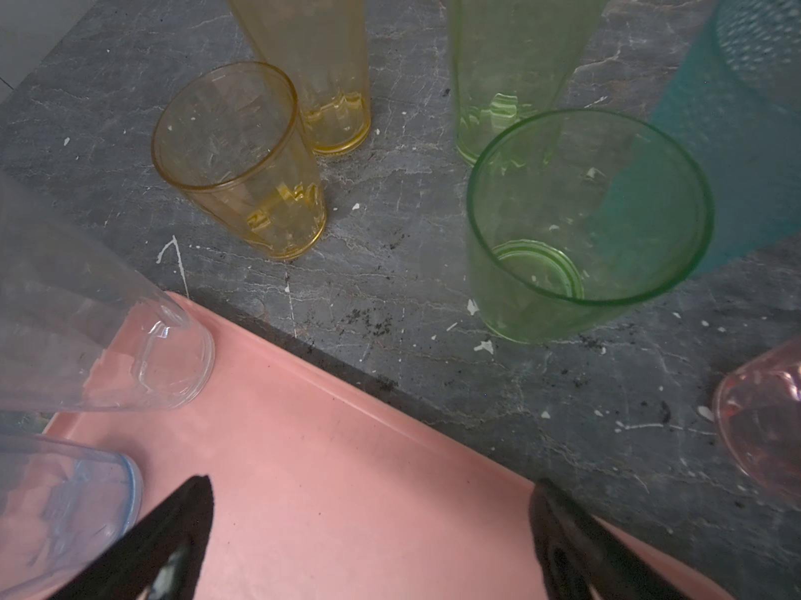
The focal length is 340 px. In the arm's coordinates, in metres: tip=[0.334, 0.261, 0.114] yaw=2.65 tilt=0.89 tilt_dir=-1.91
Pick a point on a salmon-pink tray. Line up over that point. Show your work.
Salmon-pink tray: pixel (359, 507)
Going straight down, the gripper lands at: (397, 474)
Gap right in the picture ≈ -0.021 m
Gap up in the picture ≈ -0.016 m
Picture right, in the arm's axes = (cos(yaw), sin(yaw)) = (cos(2.65), sin(2.65)) = (-0.882, 0.472)
Picture up, in the arm's axes = (-sin(yaw), cos(yaw)) = (-0.472, -0.882)
Move = gap right * picture right + gap up * picture up = -0.021 * (-0.882, 0.472) + (-0.016) * (-0.472, -0.882) = (0.026, 0.004) m
New position = tip + move = (0.334, 0.261) + (0.026, 0.004) = (0.360, 0.265) m
Distance to move = sqrt(0.026^2 + 0.004^2) = 0.026 m
Already lined up (within 0.02 m)? 0.026 >= 0.02, so no
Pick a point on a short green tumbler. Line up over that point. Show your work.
Short green tumbler: pixel (636, 217)
Going straight down, the gripper lands at: (397, 474)
Gap right in the picture ≈ 0.115 m
Gap up in the picture ≈ 0.098 m
Picture right, in the arm's axes = (cos(yaw), sin(yaw)) = (cos(2.65), sin(2.65)) = (-0.882, 0.472)
Picture up, in the arm's axes = (-sin(yaw), cos(yaw)) = (-0.472, -0.882)
Move = gap right * picture right + gap up * picture up = 0.115 * (-0.882, 0.472) + 0.098 * (-0.472, -0.882) = (-0.148, -0.032) m
New position = tip + move = (0.334, 0.261) + (-0.148, -0.032) = (0.186, 0.229) m
Distance to move = sqrt((-0.148)^2 + (-0.032)^2) = 0.151 m
Already lined up (within 0.02 m)? 0.151 >= 0.02, so no
